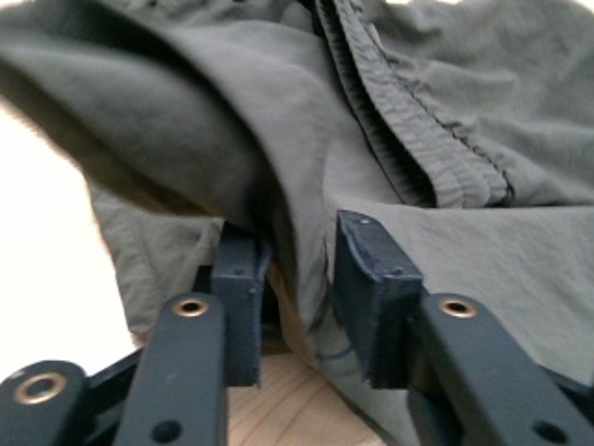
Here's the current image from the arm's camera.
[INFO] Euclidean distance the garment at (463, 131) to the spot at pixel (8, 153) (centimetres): 24.1
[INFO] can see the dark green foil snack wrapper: No.
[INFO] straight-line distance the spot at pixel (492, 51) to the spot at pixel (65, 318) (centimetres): 29.0
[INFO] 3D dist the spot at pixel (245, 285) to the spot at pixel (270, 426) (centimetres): 8.2
